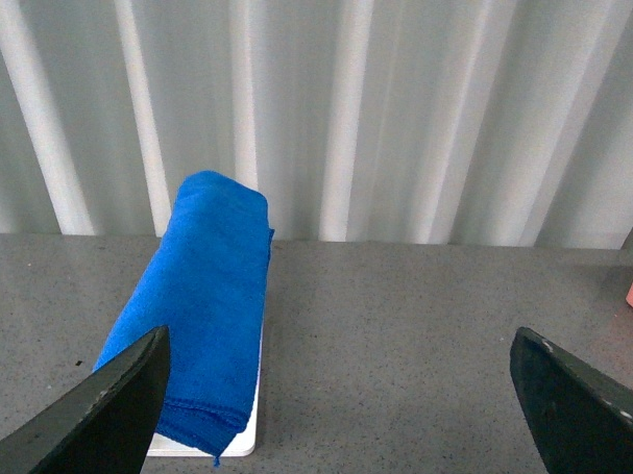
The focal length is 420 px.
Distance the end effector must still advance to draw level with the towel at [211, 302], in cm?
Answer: 19.2
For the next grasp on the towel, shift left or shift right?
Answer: left
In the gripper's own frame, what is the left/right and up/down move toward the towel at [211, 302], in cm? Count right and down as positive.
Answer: (-7.9, 12.9)
